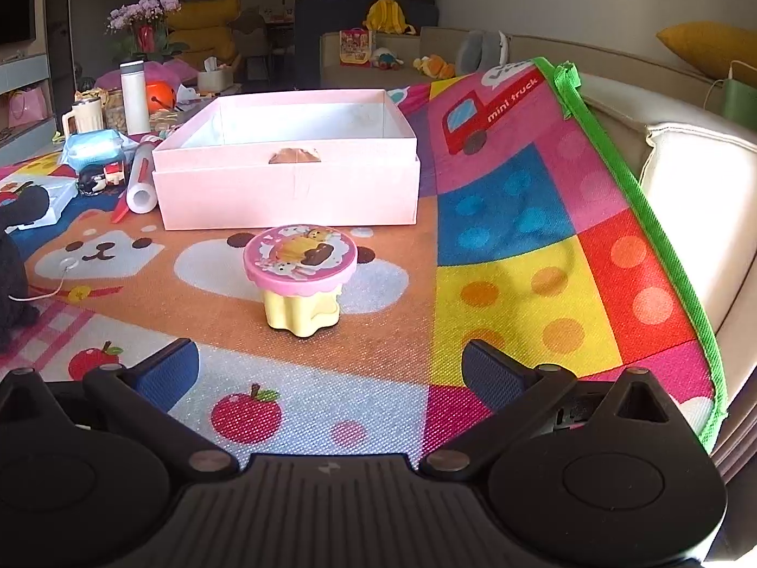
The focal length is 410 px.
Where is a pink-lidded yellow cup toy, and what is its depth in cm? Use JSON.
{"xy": [300, 265], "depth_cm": 18.8}
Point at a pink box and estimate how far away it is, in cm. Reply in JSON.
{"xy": [215, 177], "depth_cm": 28.4}
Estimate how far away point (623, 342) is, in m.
0.15
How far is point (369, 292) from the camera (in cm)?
24.1
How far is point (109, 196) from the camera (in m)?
0.38
